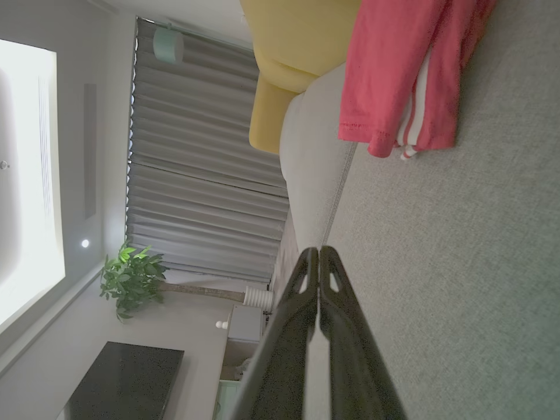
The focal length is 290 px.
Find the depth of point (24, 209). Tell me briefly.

Point (24, 209) has a depth from the camera of 2.90 metres.

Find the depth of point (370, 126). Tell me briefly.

The estimated depth of point (370, 126) from the camera is 0.26 metres.

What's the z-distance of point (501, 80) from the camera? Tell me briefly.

The distance from the camera to point (501, 80) is 0.15 metres.

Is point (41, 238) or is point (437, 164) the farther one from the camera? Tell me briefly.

Measured from the camera, the farther of point (41, 238) and point (437, 164) is point (41, 238).

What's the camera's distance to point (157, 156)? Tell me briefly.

Measured from the camera, point (157, 156) is 3.75 metres away.

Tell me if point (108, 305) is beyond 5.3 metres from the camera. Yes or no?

no

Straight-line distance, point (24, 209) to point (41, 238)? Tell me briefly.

Point (24, 209) and point (41, 238) sit about 0.37 metres from each other.

